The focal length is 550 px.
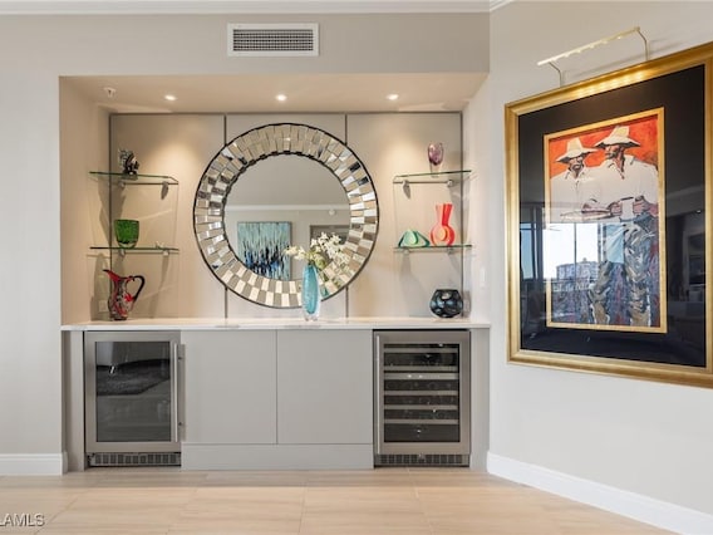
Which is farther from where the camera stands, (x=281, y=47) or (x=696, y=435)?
(x=281, y=47)

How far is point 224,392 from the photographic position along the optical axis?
131 inches

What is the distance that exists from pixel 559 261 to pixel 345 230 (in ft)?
4.97

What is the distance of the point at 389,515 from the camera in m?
2.69

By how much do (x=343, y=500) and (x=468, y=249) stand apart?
5.85ft

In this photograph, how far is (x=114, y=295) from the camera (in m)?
3.62

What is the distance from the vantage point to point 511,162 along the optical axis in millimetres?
3129

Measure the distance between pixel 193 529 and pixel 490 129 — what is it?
104 inches

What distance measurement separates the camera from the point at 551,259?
297 centimetres

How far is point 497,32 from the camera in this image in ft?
10.5

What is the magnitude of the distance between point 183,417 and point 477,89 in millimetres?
2698

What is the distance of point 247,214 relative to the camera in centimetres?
392

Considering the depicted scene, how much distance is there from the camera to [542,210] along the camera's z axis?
9.83ft

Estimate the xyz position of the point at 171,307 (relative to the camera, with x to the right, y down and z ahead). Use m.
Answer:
(-1.31, 0.28, 3.93)

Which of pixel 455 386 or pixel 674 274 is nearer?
pixel 674 274

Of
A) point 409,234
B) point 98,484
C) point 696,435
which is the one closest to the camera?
point 696,435

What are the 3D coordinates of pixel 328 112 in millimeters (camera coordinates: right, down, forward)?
(-198, -1087, 3892)

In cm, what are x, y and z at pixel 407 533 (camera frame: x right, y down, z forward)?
(23, 120, 251)

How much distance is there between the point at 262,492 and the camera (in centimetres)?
299

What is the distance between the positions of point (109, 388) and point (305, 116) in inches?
86.4

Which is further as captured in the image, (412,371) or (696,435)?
(412,371)

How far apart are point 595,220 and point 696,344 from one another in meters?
0.73

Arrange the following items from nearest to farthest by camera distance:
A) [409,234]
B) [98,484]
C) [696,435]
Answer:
1. [696,435]
2. [98,484]
3. [409,234]
